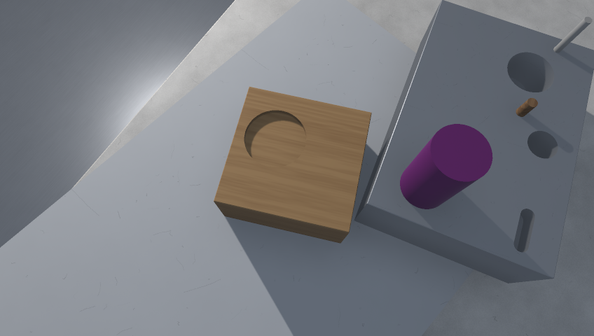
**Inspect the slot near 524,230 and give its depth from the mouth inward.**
Approximately 1.5 centimeters

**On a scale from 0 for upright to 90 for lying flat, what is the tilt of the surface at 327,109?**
Approximately 90 degrees

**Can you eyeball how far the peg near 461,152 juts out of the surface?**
Approximately 6.7 centimeters

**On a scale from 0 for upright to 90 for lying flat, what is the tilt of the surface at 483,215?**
Approximately 90 degrees

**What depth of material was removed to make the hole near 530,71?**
Approximately 3.7 centimeters

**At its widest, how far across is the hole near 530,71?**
Approximately 3.8 centimeters

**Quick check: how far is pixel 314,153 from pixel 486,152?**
Approximately 12.4 centimeters

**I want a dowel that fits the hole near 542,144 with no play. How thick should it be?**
Approximately 2.3 centimeters

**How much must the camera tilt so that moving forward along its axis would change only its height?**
Approximately 19 degrees

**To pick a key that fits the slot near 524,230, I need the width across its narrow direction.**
Approximately 1.0 centimeters

